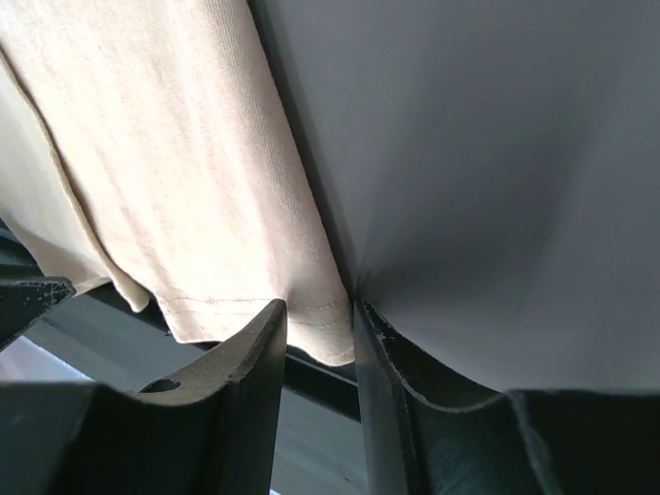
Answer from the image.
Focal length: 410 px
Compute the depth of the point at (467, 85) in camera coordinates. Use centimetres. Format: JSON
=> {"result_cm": 9.3}
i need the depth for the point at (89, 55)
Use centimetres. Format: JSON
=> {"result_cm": 14.6}
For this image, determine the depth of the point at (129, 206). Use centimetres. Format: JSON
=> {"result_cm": 18.3}
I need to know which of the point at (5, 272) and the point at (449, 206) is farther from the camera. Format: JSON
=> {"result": "point at (5, 272)"}
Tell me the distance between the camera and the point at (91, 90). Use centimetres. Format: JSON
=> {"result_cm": 15.6}
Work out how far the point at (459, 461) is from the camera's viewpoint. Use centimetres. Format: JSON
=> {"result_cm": 4.7}
